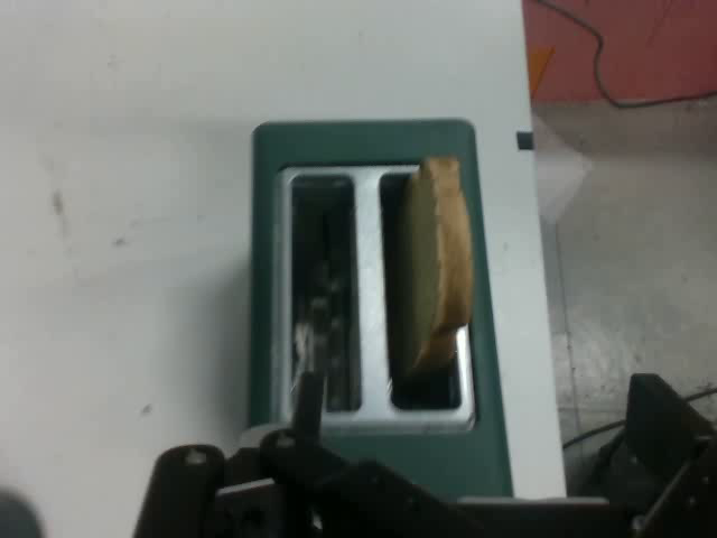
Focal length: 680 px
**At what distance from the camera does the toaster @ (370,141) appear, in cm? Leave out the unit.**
36.0

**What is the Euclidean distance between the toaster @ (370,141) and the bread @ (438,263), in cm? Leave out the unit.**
9.6

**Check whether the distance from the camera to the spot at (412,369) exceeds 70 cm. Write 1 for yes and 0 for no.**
0

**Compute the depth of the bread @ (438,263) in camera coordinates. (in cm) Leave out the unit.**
29.6

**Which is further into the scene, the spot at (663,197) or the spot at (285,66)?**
spot at (663,197)

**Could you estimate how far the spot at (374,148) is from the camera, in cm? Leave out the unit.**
35.8

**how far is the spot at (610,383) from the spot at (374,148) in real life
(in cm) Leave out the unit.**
83.6

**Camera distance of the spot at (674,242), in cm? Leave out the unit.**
114.8

